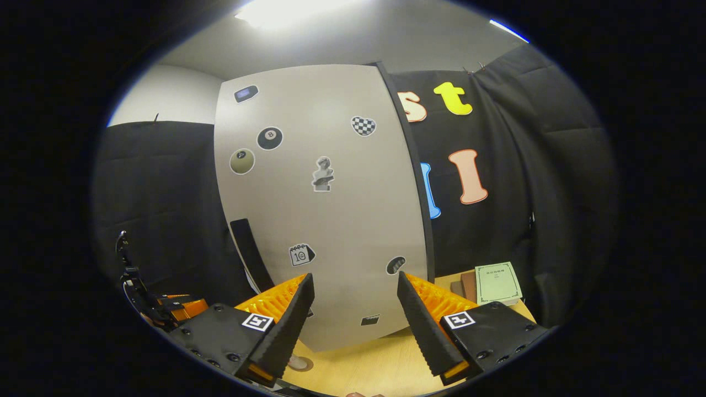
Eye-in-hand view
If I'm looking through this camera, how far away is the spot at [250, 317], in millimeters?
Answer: About 63 mm.
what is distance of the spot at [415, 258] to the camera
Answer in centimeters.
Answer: About 33.7 cm.
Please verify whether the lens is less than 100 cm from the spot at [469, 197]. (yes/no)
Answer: Yes.
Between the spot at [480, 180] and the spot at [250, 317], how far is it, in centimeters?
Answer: About 101.0 cm.
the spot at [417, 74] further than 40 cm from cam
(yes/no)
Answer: Yes.
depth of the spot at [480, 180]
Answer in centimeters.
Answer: About 74.7 cm.
